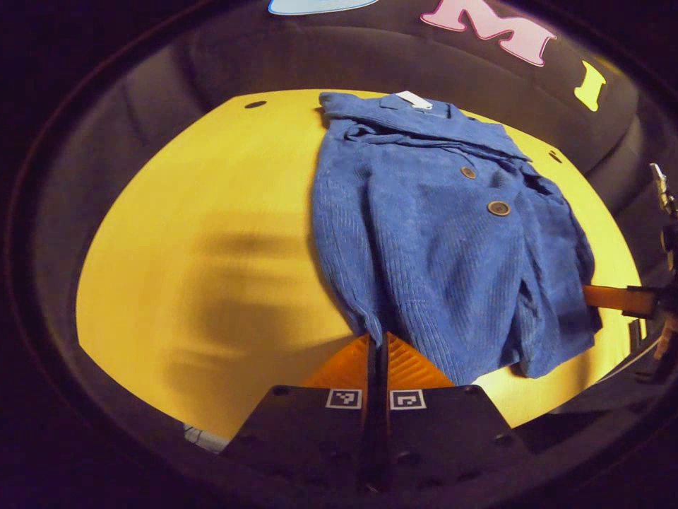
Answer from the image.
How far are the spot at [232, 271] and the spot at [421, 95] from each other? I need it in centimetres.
approximately 60.3 centimetres
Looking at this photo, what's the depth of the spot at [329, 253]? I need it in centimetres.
approximately 16.1 centimetres
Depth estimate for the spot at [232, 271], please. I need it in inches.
approximately 6.6 inches
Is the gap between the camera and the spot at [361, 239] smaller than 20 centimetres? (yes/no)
yes
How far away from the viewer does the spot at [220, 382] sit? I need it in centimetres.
approximately 12.3 centimetres
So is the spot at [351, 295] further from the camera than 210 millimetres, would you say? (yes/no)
no
